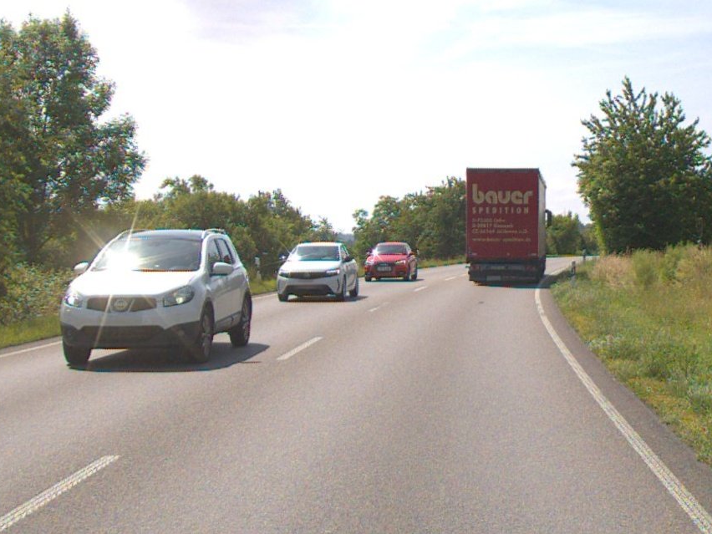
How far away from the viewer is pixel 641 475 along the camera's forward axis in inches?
353

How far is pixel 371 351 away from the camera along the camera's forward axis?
19.1 m

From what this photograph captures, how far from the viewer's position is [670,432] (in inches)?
429

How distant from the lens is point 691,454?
983cm

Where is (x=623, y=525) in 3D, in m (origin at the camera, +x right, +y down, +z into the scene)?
(1.48, 1.36, 7.37)

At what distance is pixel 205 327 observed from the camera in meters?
17.8

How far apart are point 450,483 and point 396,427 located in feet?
8.66

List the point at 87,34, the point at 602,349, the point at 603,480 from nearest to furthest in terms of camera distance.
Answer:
the point at 603,480 < the point at 602,349 < the point at 87,34

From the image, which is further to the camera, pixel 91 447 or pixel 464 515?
pixel 91 447

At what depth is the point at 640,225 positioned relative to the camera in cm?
6626

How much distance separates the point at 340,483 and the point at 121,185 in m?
45.2

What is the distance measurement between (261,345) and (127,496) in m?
11.7

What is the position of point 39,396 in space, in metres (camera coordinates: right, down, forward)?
(-3.16, 1.23, 13.89)

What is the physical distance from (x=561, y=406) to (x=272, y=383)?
3.52m

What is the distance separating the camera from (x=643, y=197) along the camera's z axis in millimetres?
67564

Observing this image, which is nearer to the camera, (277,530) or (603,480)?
(277,530)

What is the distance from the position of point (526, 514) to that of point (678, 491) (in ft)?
4.24

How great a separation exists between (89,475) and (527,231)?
124ft

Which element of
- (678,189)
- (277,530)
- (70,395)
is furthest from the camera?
(678,189)

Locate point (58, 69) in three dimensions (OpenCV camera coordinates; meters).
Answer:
(-10.71, -6.78, 49.66)

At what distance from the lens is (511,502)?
803 cm

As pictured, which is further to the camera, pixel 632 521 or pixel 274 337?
pixel 274 337

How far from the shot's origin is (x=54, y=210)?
50.2m
